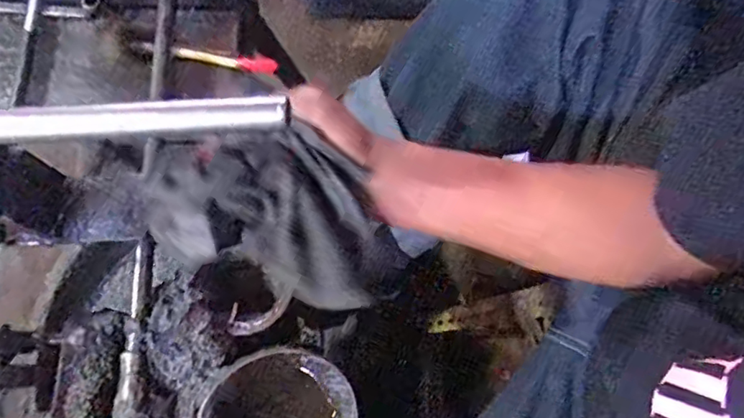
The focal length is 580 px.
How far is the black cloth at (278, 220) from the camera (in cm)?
36.3
